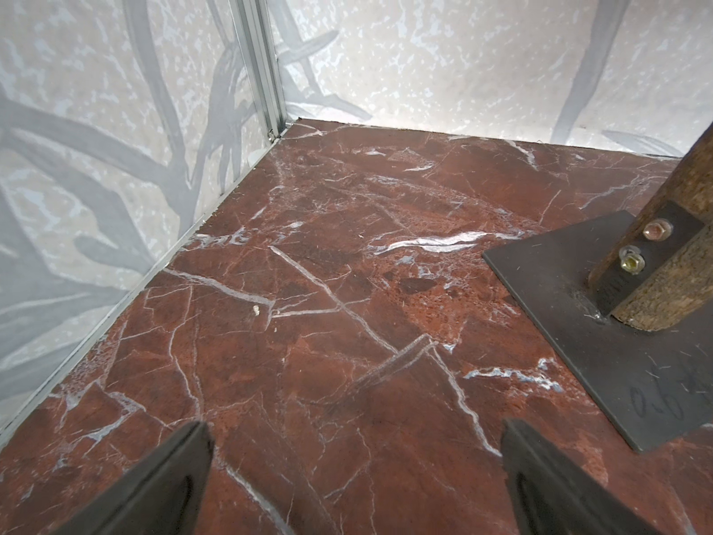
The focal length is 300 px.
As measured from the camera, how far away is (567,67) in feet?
1.09

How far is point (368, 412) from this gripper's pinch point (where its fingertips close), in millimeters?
84

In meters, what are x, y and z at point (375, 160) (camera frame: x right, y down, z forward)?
(0.022, -0.116, 0.345)

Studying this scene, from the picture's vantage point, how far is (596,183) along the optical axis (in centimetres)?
30.3

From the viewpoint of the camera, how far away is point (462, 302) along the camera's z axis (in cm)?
21.8

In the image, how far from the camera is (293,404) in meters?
0.18

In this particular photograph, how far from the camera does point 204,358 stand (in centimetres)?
19.9

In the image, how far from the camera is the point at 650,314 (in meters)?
0.18

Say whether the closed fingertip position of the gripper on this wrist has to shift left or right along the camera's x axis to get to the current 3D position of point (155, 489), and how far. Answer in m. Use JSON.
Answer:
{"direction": "left", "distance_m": 0.047}

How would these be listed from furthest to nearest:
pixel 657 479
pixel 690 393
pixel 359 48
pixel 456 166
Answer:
pixel 359 48 → pixel 456 166 → pixel 690 393 → pixel 657 479

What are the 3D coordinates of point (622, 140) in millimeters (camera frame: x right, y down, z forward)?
(317, -142, 359)

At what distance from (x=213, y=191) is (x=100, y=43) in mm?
167

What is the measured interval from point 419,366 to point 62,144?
306 mm

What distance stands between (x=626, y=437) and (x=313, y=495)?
0.17 metres

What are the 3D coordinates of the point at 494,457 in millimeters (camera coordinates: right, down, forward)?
(72, 93, 158)

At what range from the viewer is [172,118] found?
31.0cm

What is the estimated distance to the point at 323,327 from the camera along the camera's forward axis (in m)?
0.21

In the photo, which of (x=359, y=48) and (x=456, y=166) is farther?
(x=359, y=48)

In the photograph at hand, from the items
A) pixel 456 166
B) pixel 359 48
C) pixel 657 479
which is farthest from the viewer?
pixel 359 48

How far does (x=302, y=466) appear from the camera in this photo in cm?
15.8

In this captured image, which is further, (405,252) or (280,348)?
(405,252)

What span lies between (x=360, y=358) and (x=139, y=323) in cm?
16.4

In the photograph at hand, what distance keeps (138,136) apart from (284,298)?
21.3 cm

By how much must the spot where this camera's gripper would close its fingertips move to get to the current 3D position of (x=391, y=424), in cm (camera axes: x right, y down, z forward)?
(2.1, 3.3, 7.4)

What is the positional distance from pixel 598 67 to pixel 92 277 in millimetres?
541

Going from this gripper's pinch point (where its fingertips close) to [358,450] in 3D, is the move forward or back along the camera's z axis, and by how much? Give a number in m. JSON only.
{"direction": "forward", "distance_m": 0.066}

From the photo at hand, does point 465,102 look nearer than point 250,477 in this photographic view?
No
